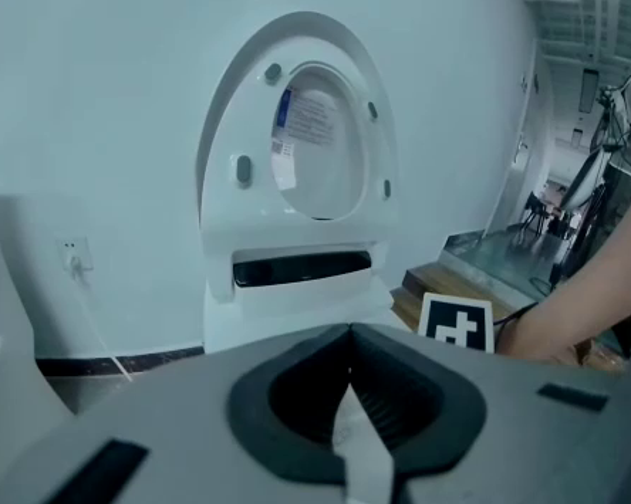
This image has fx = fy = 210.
Q1. camera to point [385, 46] distance pls
Report lengths in cm. Round it. Number only.
A1. 43

Q2. please estimate depth for point [296, 151]
Report lengths in cm. Round it. Number only.
A2. 40

Q3. Which is the more faraway one, point [518, 97] or point [168, 200]?
A3. point [518, 97]

Q4. Point [499, 51] closer than point [327, 66]?
A4. No.

Q5. How far from point [518, 97] is point [385, 46], in cm? Round it. Number only.
A5. 162

